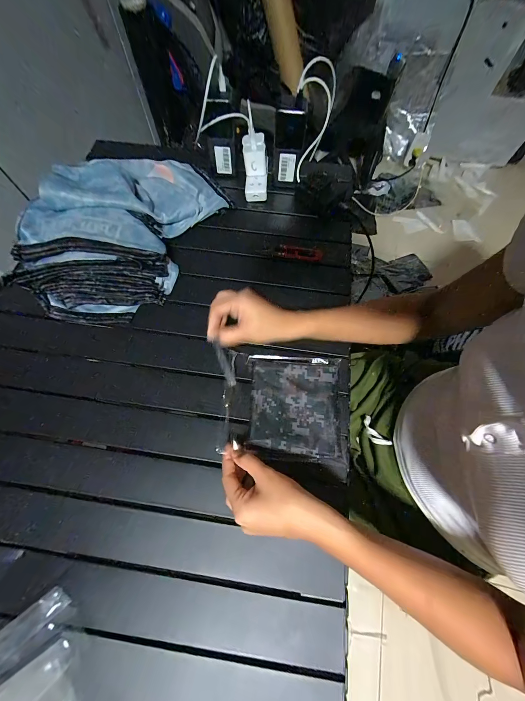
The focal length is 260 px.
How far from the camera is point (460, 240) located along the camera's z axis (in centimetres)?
108.4

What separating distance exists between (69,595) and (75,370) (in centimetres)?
26.5

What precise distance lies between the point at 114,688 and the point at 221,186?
28.66 inches

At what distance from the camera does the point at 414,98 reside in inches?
41.23

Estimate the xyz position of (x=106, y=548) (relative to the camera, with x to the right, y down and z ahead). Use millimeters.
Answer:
(-183, 231, 301)

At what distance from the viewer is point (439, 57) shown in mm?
961

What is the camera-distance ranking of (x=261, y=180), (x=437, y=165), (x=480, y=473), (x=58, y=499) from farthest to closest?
(x=437, y=165), (x=261, y=180), (x=58, y=499), (x=480, y=473)

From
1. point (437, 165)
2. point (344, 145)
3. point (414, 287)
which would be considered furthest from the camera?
point (437, 165)

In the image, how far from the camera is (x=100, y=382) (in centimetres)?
37.8

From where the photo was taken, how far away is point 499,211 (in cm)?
111.6

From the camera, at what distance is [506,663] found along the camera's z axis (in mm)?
216

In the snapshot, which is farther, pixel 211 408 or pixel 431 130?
pixel 431 130

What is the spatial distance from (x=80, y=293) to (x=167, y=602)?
41.3 cm

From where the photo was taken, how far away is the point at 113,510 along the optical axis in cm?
31.5

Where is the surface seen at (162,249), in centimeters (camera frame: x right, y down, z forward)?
(-16.2, -16.4, 41.8)

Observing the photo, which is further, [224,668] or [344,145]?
[344,145]

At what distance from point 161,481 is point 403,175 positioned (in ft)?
4.707

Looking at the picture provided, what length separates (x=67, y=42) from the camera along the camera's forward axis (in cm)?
50.6

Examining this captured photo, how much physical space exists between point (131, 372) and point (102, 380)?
4.3 cm

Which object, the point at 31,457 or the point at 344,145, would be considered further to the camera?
the point at 344,145

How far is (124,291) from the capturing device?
0.402m

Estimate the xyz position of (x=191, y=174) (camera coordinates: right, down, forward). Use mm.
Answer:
(-142, -349, 512)

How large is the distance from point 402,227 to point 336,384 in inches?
41.10
